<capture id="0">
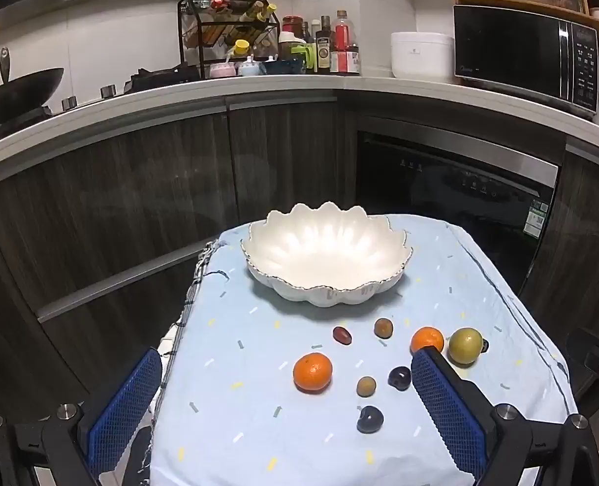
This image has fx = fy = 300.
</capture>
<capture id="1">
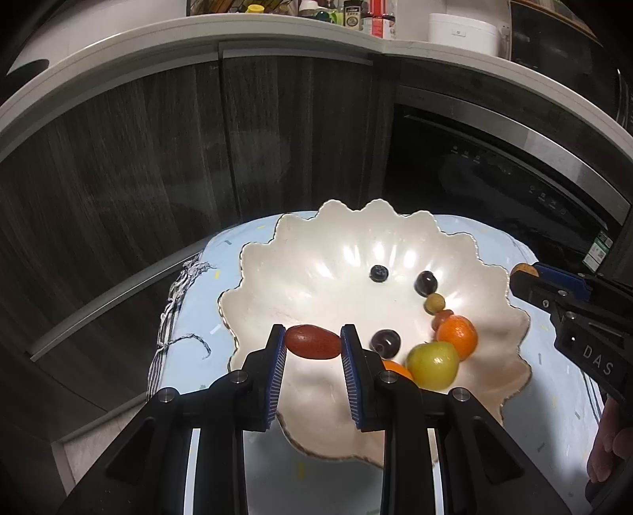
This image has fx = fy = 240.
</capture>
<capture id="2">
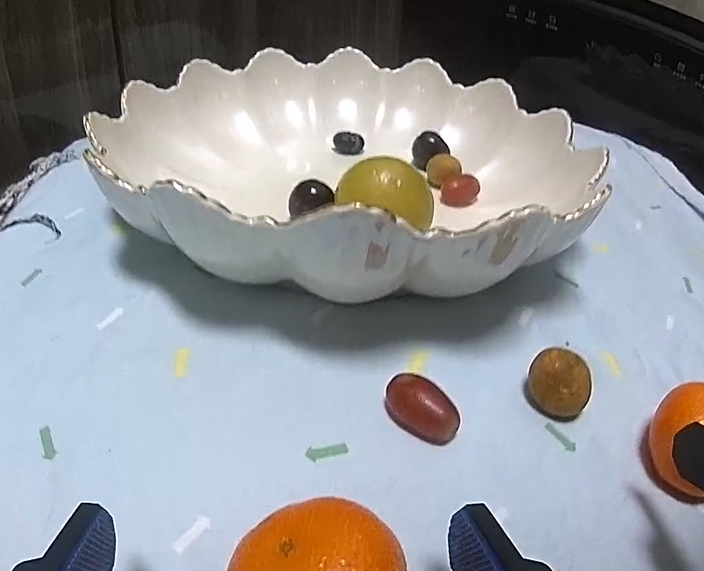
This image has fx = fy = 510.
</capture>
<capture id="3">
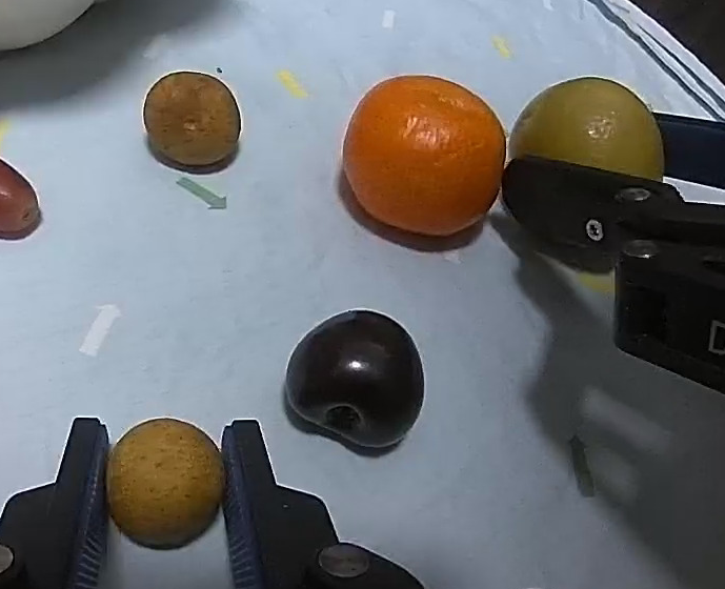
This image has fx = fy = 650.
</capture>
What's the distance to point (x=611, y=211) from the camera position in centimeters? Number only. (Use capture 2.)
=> 34.7
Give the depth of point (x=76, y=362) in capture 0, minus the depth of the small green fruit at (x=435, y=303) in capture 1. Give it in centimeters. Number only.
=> 35.5
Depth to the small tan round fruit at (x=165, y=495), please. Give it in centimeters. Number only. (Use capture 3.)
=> 10.1
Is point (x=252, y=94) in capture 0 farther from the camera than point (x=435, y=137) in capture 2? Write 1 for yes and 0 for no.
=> 1
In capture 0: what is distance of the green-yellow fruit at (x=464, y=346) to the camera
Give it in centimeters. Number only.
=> 32.3
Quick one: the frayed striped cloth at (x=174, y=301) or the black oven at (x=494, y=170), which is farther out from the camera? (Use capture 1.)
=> black oven
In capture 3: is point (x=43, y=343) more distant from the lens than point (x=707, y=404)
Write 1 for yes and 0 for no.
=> 0
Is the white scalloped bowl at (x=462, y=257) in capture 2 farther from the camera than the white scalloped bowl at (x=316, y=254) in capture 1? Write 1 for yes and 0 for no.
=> 0
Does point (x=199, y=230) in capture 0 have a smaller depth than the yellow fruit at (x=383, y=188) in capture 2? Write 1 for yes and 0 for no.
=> 0
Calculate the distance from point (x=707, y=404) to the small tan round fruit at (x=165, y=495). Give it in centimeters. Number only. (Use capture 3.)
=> 15.1
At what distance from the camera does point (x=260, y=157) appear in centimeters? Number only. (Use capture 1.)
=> 39.8
